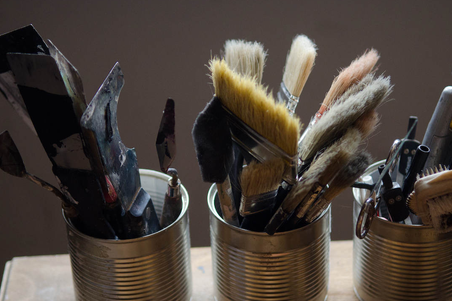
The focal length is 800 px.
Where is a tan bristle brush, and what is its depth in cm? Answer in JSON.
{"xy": [316, 176], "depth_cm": 63.3}
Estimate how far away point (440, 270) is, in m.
0.696
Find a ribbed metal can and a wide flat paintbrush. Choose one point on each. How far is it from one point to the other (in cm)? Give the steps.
Ribbed metal can: at (134, 273), depth ≈ 67.9 cm
Wide flat paintbrush: at (216, 154), depth ≈ 63.3 cm
Difference across the image ≈ 12.4 cm
Depth difference = 67.9 − 63.3 = 4.6 cm
Distance = √(difference across the image² + depth difference²) = √(12.4² + 4.6²) = 13.2 cm
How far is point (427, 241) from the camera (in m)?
0.678
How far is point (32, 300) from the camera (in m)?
0.761
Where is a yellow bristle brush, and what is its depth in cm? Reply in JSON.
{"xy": [256, 107], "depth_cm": 62.2}
